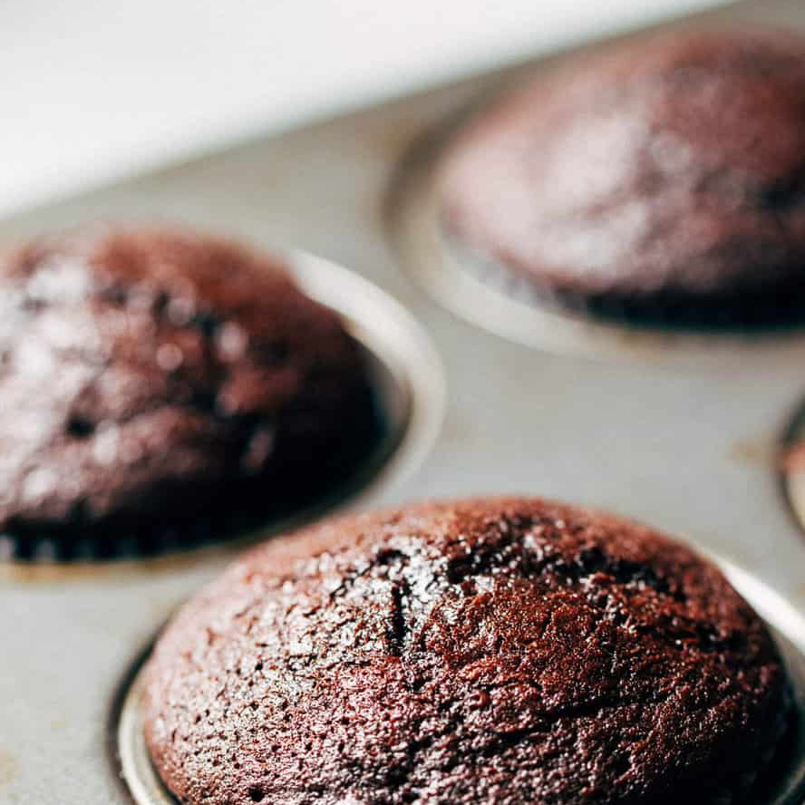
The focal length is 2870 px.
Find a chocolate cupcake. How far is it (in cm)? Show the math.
Position in the image: (464, 698)
Endpoints: (146, 708), (787, 689)
Apparent size = √((787 - 146)² + (708 - 689)²) = 641 px
True size ≈ 6.7 cm
Distance from the camera = focal length · true size / apparent size = 2870 · 6.7 / 641 = 30.0 cm
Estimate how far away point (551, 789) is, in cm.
29.3
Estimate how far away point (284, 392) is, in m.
0.351
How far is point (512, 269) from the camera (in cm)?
38.3
